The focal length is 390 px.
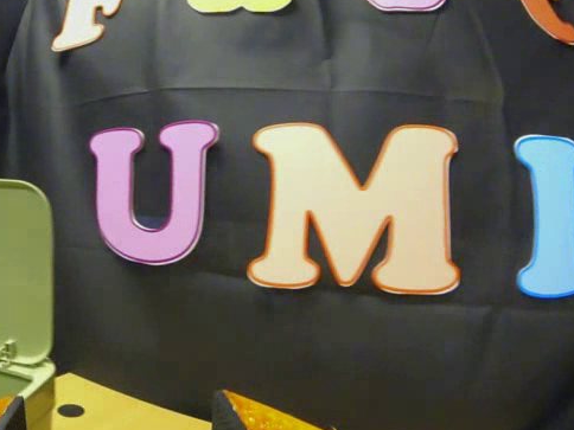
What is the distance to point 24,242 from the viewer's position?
26.2 cm

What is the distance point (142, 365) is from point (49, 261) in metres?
0.519

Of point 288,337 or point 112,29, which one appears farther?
point 112,29

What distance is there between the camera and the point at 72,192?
71.9 centimetres

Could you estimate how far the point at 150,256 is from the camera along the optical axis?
0.687 meters

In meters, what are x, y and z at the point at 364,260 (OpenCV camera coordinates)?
(0.127, 0.074, 0.612)

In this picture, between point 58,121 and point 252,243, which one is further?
point 58,121

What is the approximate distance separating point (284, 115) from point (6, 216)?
19.41 inches

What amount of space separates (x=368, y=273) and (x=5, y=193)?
1.697 feet

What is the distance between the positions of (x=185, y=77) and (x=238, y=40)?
13.3 cm

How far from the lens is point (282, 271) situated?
63.6 centimetres

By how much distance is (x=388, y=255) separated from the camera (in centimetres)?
60.6

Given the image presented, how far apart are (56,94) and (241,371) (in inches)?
30.58

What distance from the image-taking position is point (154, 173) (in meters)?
0.693

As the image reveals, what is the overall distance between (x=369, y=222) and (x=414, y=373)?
0.937 feet

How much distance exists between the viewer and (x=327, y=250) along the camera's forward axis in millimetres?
624

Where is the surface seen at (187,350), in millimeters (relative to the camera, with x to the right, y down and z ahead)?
(-170, 282, 666)

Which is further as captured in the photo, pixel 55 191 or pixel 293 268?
pixel 55 191

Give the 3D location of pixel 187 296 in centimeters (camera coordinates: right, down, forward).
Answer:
(-17.3, 16.6, 67.1)

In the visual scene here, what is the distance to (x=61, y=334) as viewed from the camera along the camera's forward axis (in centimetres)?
72.4

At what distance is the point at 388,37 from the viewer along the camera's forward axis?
0.631m
